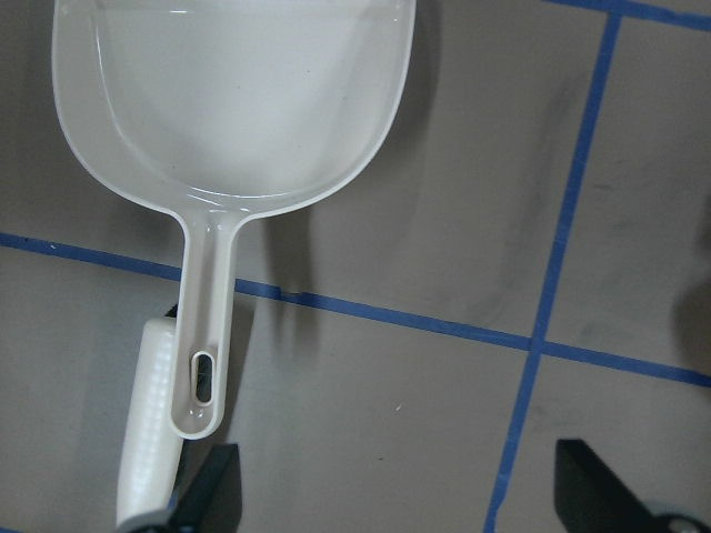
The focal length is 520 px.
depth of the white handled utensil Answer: about 0.331 m
